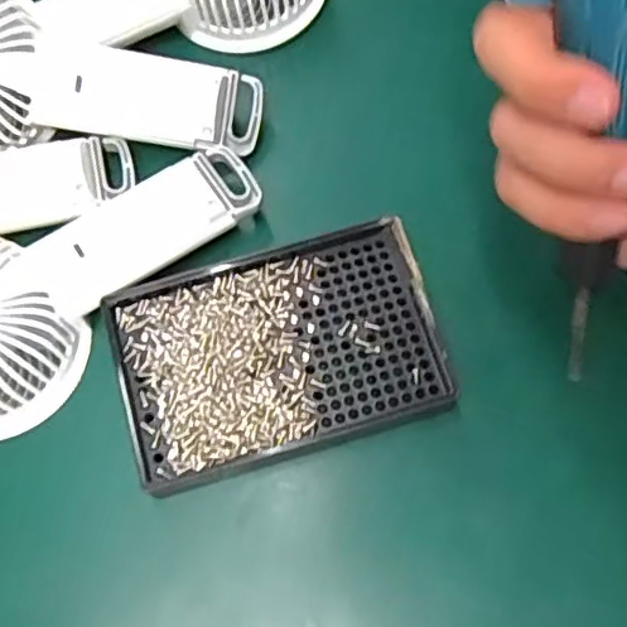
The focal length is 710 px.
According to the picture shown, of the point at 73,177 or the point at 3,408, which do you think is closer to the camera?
the point at 3,408

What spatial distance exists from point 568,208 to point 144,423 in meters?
0.189

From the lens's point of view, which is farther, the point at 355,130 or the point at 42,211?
the point at 355,130

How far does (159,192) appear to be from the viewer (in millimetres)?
330

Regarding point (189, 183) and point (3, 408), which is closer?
point (3, 408)

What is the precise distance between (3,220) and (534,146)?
0.235 meters

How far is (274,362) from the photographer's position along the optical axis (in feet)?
1.011

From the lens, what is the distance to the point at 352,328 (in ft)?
1.031

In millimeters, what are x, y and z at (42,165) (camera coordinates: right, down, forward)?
(-127, -69, 332)

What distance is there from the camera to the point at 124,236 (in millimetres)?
325

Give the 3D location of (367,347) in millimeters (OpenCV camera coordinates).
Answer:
(24, 15, 311)

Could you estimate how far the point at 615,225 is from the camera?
0.229 m

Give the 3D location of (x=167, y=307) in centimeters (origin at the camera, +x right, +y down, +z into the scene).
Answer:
(-6.6, -0.3, 31.8)

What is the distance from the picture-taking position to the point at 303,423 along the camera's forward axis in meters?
0.298

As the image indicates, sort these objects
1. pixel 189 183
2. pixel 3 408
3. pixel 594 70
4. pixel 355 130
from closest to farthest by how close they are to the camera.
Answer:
pixel 594 70 < pixel 3 408 < pixel 189 183 < pixel 355 130

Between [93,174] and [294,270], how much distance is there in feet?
0.351

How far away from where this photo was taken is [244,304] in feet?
1.039

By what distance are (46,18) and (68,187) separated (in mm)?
87

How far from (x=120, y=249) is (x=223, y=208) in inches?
2.00

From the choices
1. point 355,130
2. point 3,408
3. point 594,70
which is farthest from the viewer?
point 355,130

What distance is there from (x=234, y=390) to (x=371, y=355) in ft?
0.202

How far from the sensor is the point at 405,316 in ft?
1.039

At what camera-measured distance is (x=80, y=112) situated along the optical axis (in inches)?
13.25
